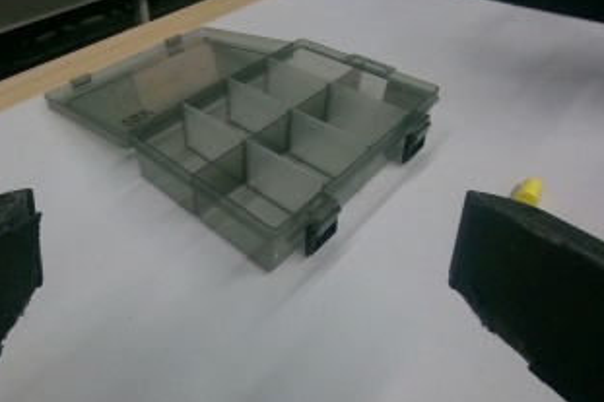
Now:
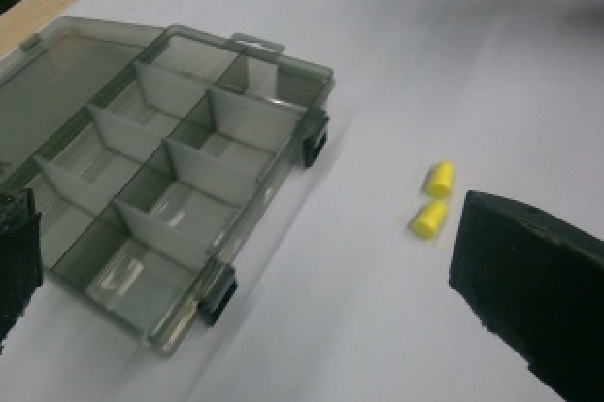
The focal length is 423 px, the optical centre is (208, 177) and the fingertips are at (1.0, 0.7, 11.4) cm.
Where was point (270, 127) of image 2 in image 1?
[378, 121]
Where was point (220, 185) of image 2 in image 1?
[328, 157]
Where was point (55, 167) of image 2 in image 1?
[199, 112]
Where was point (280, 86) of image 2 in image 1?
[387, 97]
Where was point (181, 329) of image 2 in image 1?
[285, 249]
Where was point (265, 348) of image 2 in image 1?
[354, 283]
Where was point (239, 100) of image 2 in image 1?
[356, 95]
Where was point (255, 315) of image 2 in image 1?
[347, 258]
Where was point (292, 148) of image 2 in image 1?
[396, 137]
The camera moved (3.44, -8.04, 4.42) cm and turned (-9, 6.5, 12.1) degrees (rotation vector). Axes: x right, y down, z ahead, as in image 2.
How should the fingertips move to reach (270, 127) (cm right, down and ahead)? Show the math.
In image 1: (378, 121)
Lens distortion: small
Without the rotation = (378, 121) rotated by (9, -6.5, -12.1) degrees = (308, 25)
Parallax in y = 25 - 127 = -102 px
Pixels from centre = 25 - 177 = -152 px
Depth = (focal length · move down - pixels from centre · move ahead) / parallax = (423 · (-8.04) - (-152) · 4.42) / (-102) = (-3400.92 - (-671.84)) / (-102) = -2729.08 / (-102) = 26.8 cm
Right of the camera = (x - centre x) · depth / focal length = (270 - 208) · 26.8 / 423 = 3.9 cm
Down from the camera = (y - centre y) · depth / focal length = (127 - 177) · 26.8 / 423 = -3.2 cm
Offset = (right, down, depth) - fingertips = (3.9, -3.2, 26.8) - (1.0, 0.7, 11.4) = (2.9, -3.9, 15.4) cm
Would the fingertips close on that exact spot? no
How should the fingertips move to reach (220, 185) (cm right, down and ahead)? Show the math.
In image 1: (328, 157)
Lens distortion: small
Without the rotation = (328, 157) rotated by (9, -6.5, -12.1) degrees = (266, 71)
Parallax in y = 71 - 185 = -114 px
Pixels from centre = 71 - 177 = -106 px
Depth = (focal length · move down - pixels from centre · move ahead) / parallax = (423 · (-8.04) - (-106) · 4.42) / (-114) = (-3400.92 - (-468.52)) / (-114) = -2932.4 / (-114) = 25.7 cm
Right of the camera = (x - centre x) · depth / focal length = (220 - 208) · 25.7 / 423 = 0.7 cm
Down from the camera = (y - centre y) · depth / focal length = (185 - 177) · 25.7 / 423 = 0.5 cm
Offset = (right, down, depth) - fingertips = (0.7, 0.5, 25.7) - (1.0, 0.7, 11.4) = (-0.3, -0.2, 14.3) cm
Would the fingertips close on that exact spot? no
